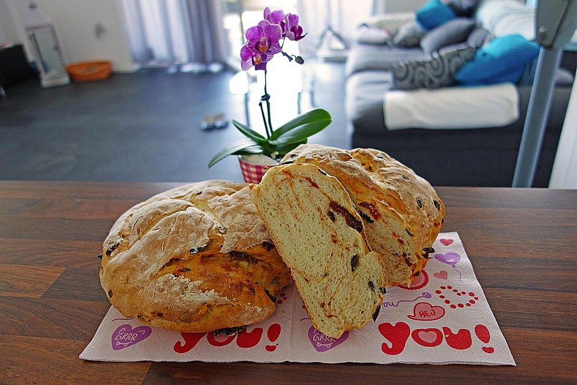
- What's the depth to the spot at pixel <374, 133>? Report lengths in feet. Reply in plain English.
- The spot at pixel <374, 133> is at a depth of 10.7 ft.
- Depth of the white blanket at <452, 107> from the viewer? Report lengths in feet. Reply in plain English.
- From where the picture was taken, the white blanket at <452, 107> is about 10.4 ft away.
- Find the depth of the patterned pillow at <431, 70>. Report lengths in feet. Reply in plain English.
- Seen from the camera, the patterned pillow at <431, 70> lies at a depth of 10.7 ft.
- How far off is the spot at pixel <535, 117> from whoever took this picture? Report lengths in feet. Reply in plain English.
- The distance from the camera to the spot at pixel <535, 117> comes out to 8.3 ft.
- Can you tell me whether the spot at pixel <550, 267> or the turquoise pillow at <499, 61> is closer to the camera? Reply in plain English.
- In the depth comparison of the spot at pixel <550, 267> and the turquoise pillow at <499, 61>, the closer one is the spot at pixel <550, 267>.
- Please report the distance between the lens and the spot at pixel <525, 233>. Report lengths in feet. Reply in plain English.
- The spot at pixel <525, 233> has a depth from the camera of 6.2 ft.
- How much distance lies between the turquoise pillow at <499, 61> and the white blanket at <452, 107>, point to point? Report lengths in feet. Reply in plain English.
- Straight-line distance, the turquoise pillow at <499, 61> to the white blanket at <452, 107>: 1.0 ft.
